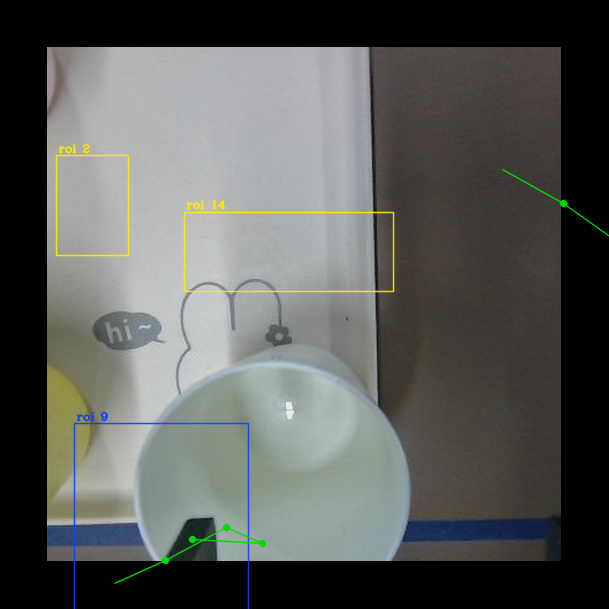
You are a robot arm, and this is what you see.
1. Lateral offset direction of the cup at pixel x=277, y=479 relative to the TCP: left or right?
left
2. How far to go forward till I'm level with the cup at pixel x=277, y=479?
7.2 cm
